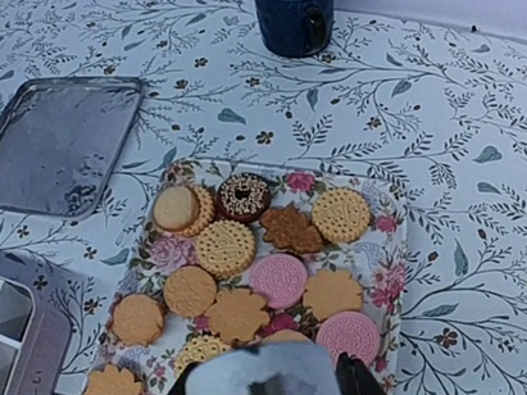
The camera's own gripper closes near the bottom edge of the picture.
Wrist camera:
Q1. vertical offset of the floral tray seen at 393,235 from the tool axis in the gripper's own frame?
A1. 11.3 cm down.

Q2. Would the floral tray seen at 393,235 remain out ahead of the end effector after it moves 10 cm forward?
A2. Yes.

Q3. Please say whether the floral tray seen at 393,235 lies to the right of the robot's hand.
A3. Yes.

